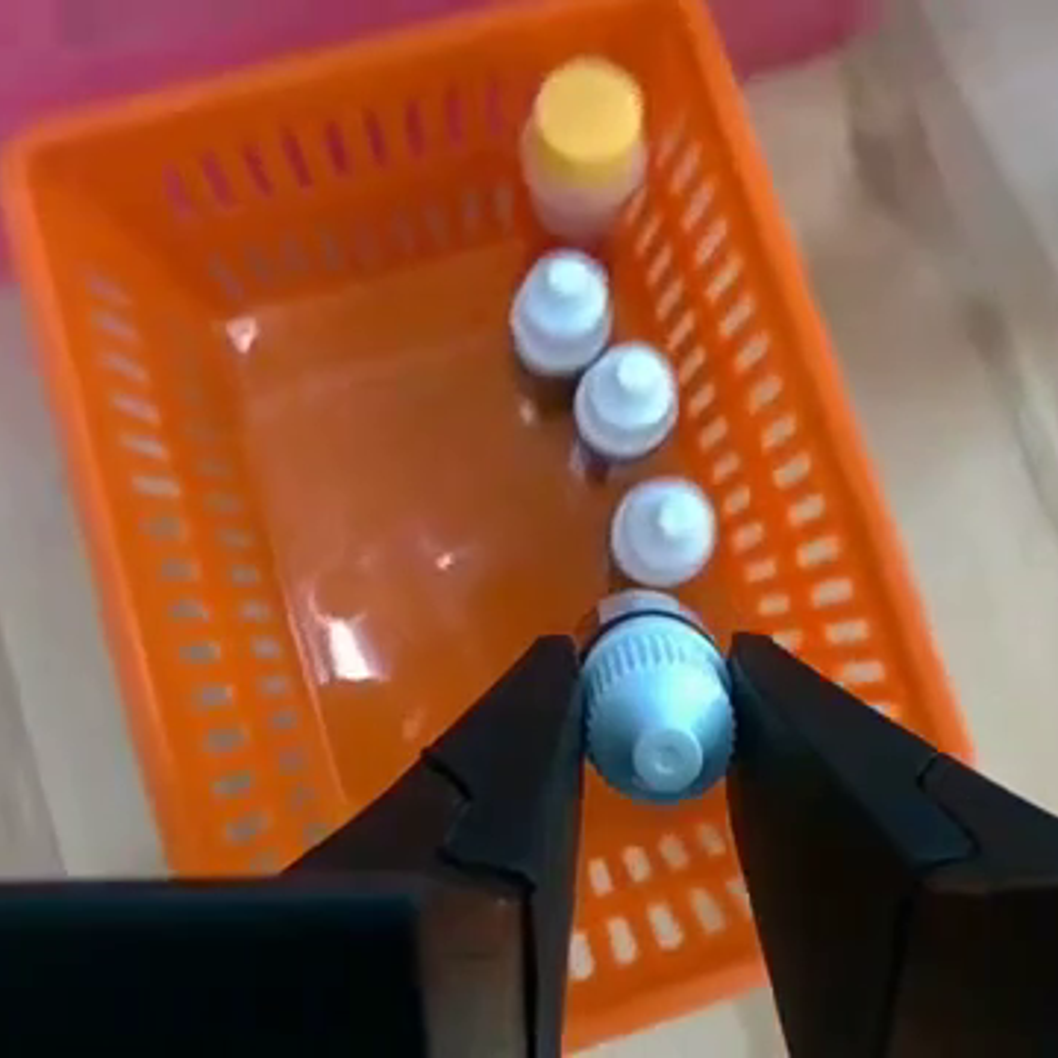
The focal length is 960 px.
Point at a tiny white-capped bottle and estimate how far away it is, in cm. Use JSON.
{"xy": [562, 304], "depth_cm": 15.7}
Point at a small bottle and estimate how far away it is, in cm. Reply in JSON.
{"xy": [580, 145], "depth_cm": 13.8}
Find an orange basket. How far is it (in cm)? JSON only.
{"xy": [274, 233], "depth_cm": 17.7}
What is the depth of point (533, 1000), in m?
0.066
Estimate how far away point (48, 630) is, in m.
0.189
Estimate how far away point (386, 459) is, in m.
0.195
